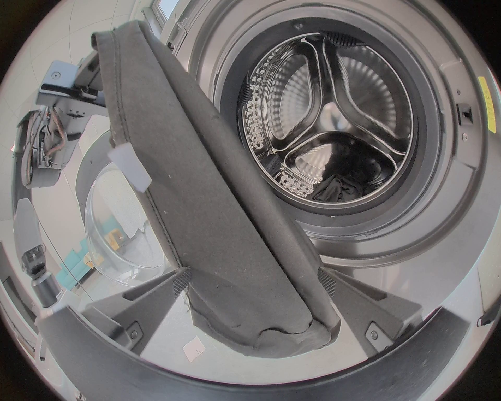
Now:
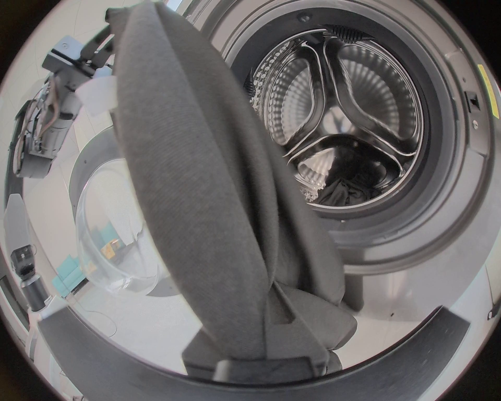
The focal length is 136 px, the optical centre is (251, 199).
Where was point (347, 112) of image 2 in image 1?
[343, 110]
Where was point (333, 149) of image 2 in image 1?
[330, 145]
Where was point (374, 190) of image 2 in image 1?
[367, 187]
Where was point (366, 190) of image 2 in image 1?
[359, 187]
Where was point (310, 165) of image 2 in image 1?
[307, 159]
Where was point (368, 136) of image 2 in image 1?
[364, 135]
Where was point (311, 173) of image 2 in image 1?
[308, 167]
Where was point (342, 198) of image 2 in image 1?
[335, 194]
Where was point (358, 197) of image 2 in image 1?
[351, 193]
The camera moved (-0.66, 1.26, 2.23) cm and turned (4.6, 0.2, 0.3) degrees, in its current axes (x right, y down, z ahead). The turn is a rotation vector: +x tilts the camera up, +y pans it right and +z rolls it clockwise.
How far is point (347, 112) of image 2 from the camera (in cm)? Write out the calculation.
In image 1: (343, 110)
Lens distortion: too large to triangulate
Depth ≈ 26.4 cm
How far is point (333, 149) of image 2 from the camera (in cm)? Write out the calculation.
In image 1: (330, 145)
Lens distortion: too large to triangulate
Depth ≈ 36.0 cm
